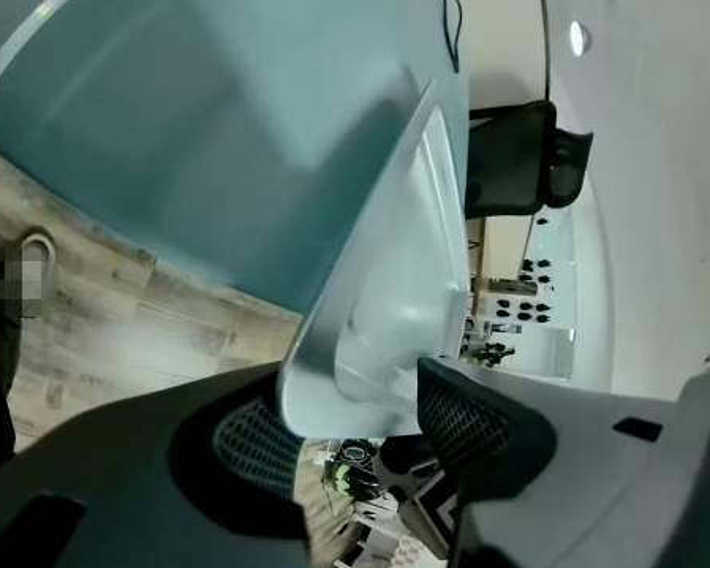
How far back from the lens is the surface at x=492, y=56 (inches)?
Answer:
18.3 in.
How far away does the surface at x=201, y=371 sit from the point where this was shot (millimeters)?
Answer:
769 mm.
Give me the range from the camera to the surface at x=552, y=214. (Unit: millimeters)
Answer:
3941 mm.
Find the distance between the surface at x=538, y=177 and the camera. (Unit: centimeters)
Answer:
73.2 cm.
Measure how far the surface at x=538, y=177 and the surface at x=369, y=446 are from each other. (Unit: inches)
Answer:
73.3 in.
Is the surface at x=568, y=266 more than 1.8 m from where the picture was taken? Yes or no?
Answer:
Yes.
